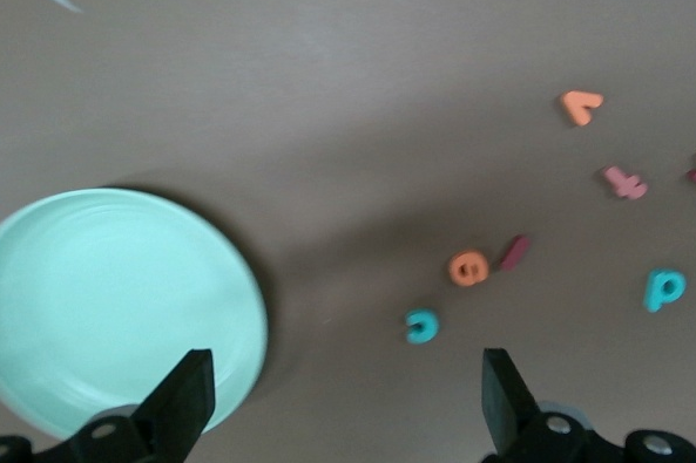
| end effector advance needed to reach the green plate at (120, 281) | 155 mm |
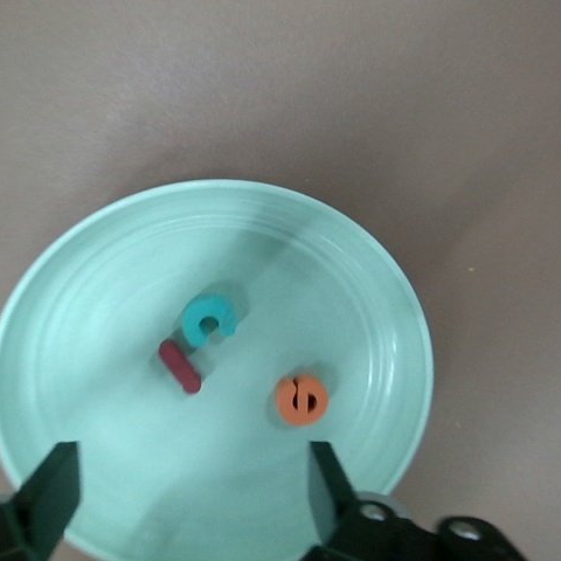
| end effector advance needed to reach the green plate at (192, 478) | 62 mm |
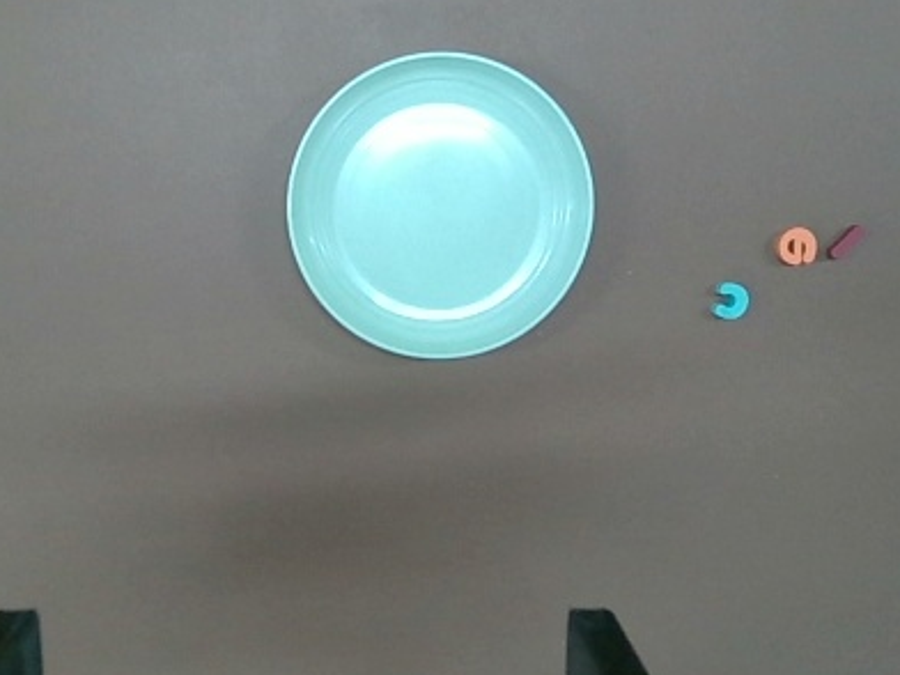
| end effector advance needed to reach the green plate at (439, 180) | 435 mm |
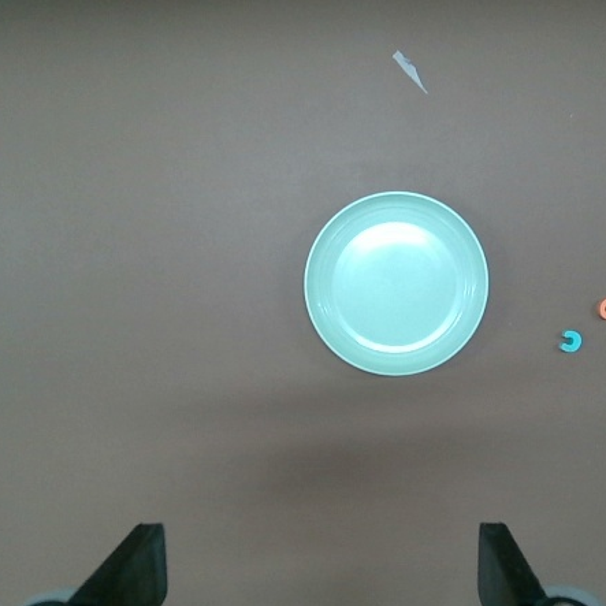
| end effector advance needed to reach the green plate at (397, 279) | 430 mm |
